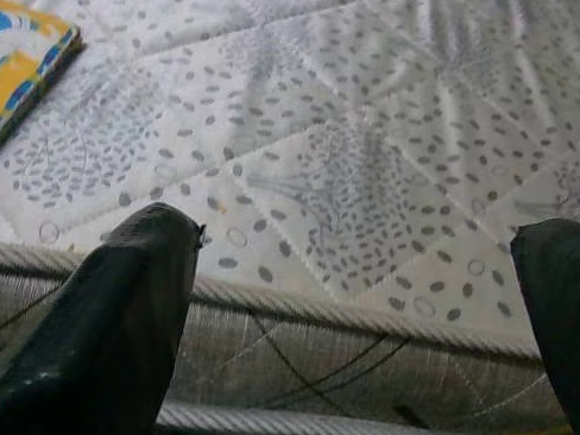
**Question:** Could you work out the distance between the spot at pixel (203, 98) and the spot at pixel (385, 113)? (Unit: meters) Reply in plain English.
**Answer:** The real-world distance between the spot at pixel (203, 98) and the spot at pixel (385, 113) is approximately 0.116 meters.

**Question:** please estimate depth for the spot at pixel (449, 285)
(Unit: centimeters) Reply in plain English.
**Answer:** The spot at pixel (449, 285) appears at a camera distance of 24.3 centimeters.

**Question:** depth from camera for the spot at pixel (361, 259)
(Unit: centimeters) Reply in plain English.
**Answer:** The distance from the camera to the spot at pixel (361, 259) is 24.4 centimeters.

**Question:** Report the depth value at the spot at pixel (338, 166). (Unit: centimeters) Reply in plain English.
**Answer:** The spot at pixel (338, 166) sits 27.8 centimeters from the camera.

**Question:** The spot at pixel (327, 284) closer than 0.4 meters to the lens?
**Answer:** yes

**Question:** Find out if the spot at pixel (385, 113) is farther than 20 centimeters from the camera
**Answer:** yes

